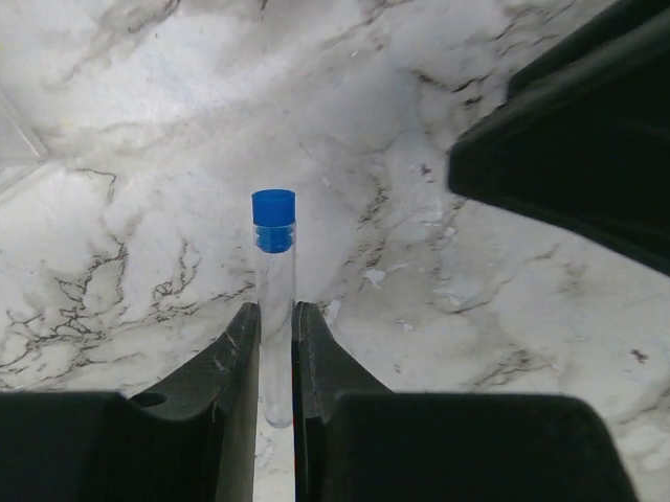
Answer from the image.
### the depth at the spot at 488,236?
It's about 190 millimeters away.

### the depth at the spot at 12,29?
It's about 146 millimeters away.

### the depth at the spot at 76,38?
It's about 150 millimeters away.

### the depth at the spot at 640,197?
It's about 86 millimeters away.

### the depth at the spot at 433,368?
It's about 202 millimeters away.

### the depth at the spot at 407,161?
It's about 178 millimeters away.

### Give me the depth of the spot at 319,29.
I'd estimate 162 millimeters.

